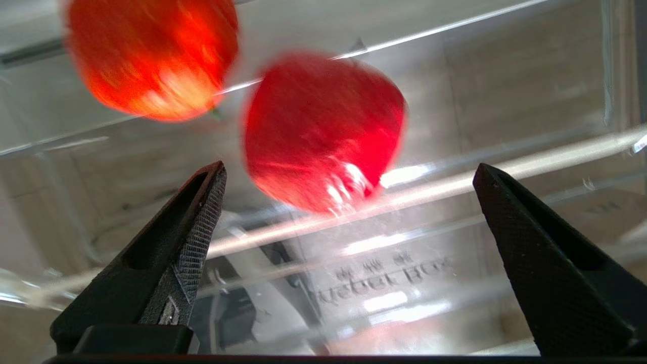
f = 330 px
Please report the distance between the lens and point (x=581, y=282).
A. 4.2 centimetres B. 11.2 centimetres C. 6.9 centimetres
C
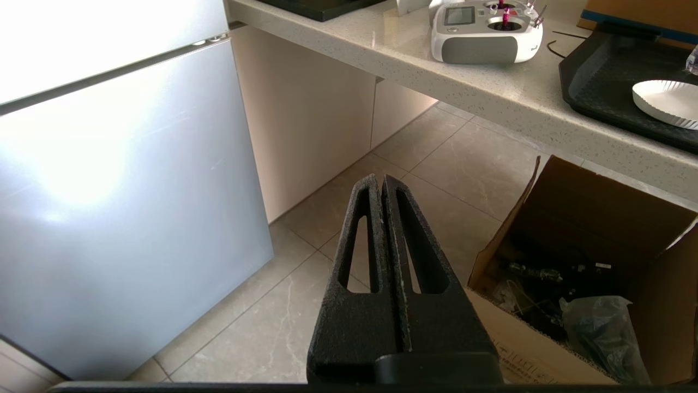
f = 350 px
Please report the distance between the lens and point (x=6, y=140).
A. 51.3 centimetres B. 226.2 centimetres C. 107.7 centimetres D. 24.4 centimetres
A
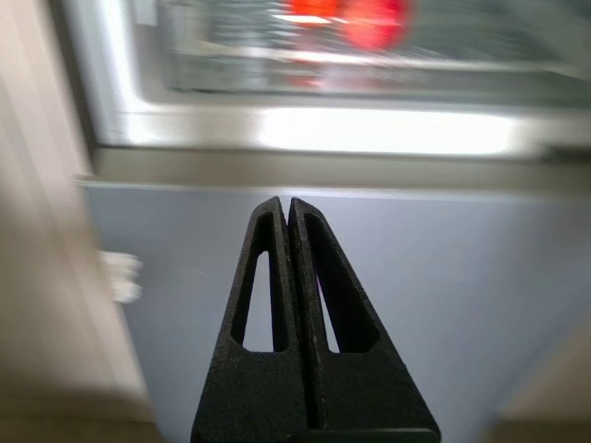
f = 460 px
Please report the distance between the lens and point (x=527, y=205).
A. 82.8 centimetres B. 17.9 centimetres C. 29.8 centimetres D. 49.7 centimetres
D
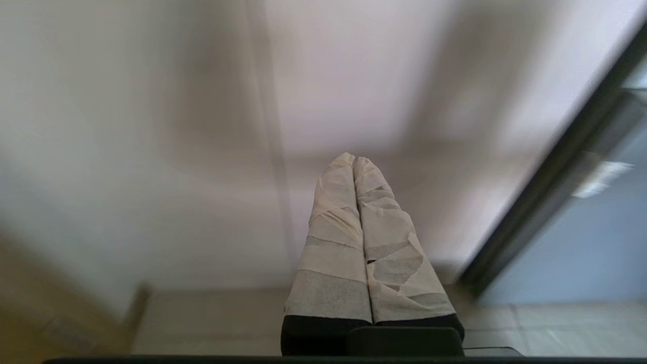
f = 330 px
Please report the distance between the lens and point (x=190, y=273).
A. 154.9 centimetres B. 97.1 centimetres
B
